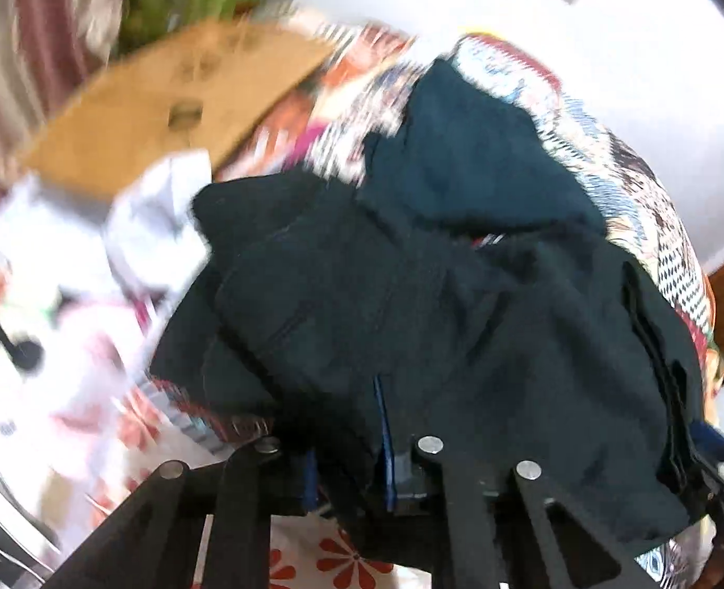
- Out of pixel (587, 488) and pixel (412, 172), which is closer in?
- Pixel (587, 488).
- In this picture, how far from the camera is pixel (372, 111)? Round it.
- 0.35 m.
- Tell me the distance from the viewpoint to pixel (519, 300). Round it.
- 0.17 m.
